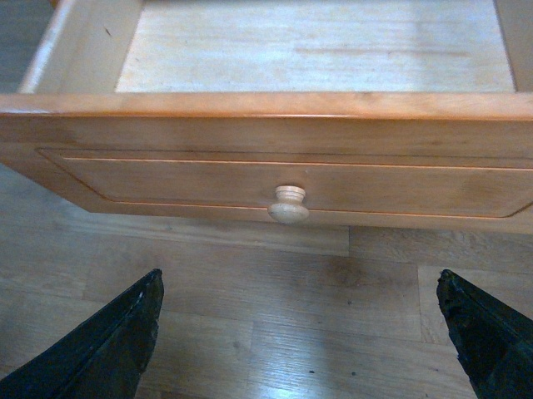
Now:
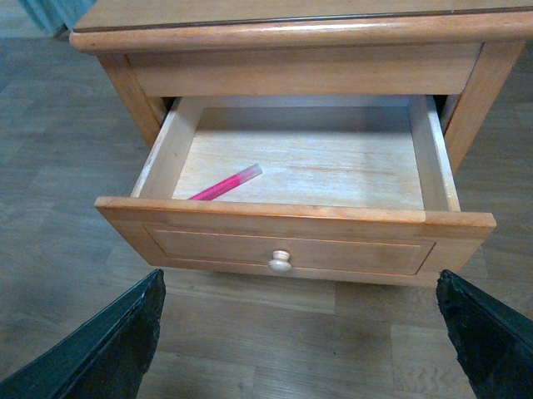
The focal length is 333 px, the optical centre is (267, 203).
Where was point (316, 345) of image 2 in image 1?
[327, 294]
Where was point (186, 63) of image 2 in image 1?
out of view
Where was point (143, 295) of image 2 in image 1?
on the gripper
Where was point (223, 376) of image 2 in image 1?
[215, 335]
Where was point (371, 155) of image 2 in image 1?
[425, 25]
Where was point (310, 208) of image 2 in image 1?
[357, 97]
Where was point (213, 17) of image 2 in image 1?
out of view
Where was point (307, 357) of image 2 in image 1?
[316, 308]
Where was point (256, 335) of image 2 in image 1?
[252, 284]
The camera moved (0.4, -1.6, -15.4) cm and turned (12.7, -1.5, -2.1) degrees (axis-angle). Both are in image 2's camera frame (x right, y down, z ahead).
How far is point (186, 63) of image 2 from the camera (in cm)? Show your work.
Same point in image 1: out of view, so can't triangulate
Estimated depth ≈ 37.1 cm
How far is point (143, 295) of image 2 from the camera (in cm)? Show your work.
Same point in image 1: it moves with the camera, so can't triangulate
Estimated depth ≈ 8.4 cm
